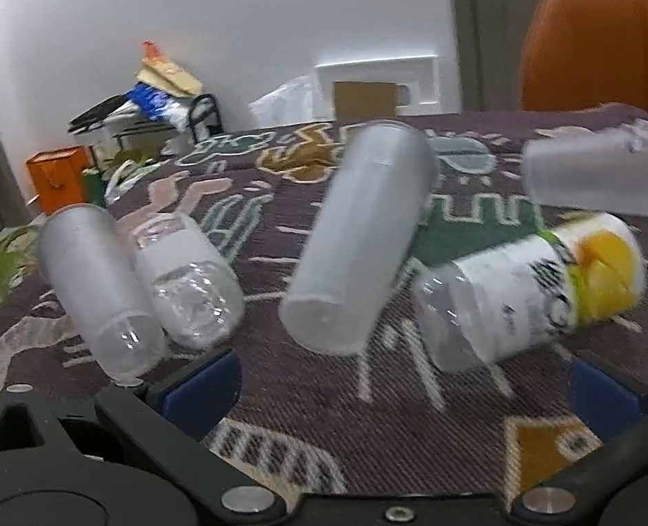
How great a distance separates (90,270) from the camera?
35.3 cm

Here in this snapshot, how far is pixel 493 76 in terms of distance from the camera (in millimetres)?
1669

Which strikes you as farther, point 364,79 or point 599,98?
point 364,79

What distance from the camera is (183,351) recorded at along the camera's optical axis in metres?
0.353

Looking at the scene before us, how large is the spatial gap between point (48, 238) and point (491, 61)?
1.648m

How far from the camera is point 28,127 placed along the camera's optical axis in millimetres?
2487

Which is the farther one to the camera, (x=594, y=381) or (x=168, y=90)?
(x=168, y=90)

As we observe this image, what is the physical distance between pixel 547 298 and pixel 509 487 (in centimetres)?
10.0

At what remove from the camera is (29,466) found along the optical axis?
0.201 feet

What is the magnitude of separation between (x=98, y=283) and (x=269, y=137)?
1.307ft

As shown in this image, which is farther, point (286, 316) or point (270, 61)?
point (270, 61)

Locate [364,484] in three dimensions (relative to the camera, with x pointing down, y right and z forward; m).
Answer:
(0.111, 0.017, 0.239)

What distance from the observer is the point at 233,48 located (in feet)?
6.238

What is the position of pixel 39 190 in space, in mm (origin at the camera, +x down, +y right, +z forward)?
(-370, -1621, 2543)

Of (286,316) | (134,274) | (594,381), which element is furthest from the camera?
(134,274)

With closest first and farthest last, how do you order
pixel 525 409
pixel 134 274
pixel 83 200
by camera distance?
pixel 525 409 → pixel 134 274 → pixel 83 200

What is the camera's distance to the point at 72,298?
13.80 inches

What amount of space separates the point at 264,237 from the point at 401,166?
0.144m

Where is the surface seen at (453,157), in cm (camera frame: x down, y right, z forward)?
(-10.9, 13.3, 50.7)

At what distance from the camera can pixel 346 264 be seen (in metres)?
0.312

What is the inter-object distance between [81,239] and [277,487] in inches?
9.85

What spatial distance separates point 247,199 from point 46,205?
2.562 meters

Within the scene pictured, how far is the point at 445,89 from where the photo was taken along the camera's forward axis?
5.763ft
